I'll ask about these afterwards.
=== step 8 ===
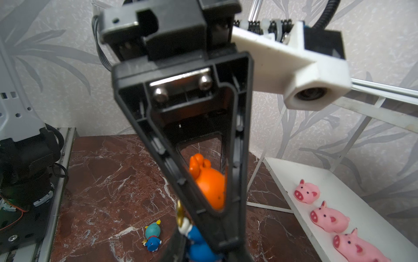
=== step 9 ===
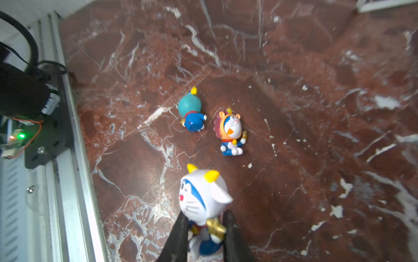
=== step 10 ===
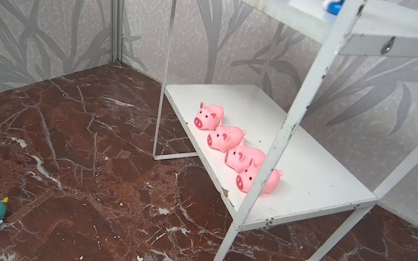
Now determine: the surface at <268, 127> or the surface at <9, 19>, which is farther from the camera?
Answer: The surface at <9, 19>
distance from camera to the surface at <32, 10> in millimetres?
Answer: 667 millimeters
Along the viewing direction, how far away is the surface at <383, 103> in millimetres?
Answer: 607 millimeters
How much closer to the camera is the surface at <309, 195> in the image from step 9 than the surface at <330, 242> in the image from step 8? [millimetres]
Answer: 64 millimeters
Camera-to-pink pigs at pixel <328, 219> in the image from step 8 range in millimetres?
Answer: 215 millimeters
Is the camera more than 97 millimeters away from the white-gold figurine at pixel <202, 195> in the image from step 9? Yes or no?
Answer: No
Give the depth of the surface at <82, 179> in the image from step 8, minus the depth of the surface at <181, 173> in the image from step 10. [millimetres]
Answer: -147 millimeters
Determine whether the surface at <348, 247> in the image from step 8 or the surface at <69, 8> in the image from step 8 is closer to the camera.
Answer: The surface at <348, 247> in the image from step 8
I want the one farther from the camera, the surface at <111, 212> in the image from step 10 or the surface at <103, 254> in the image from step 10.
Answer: The surface at <111, 212> in the image from step 10
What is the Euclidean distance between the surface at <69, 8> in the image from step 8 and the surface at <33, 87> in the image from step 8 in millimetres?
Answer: 259 millimeters
